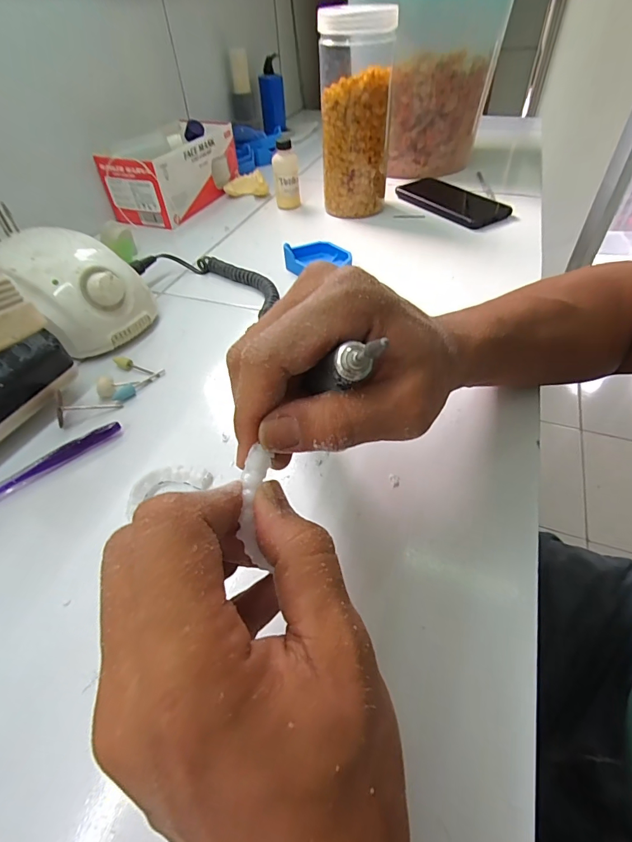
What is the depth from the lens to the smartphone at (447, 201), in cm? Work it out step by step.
Opposite edges: (400, 185), (501, 221)
True size across the line of sight ≈ 15.6 cm
Apparent size = √((501 − 400)² + (221 − 185)²) = 107 px
Focal length ≈ 410 px
Distance = focal length × true size / apparent size = 410 × 15.6 / 107 = 59.8 cm
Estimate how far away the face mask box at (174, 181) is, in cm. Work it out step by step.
Opposite edges: (109, 201), (236, 151)
True size across the line of sight ≈ 21.0 cm
Apparent size = √((236 − 109)² + (201 − 151)²) = 136 px
Distance = focal length × true size / apparent size = 410 × 21.0 / 136 = 63.3 cm
